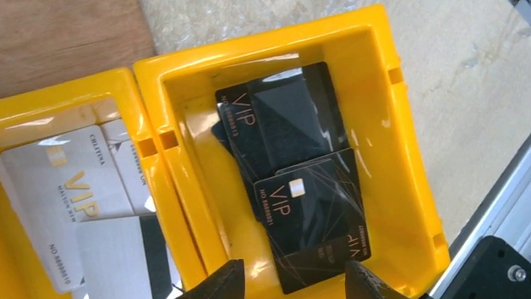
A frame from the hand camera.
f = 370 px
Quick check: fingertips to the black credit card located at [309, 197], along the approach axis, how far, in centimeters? About 7.7 centimeters.
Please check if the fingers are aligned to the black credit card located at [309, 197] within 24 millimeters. No.
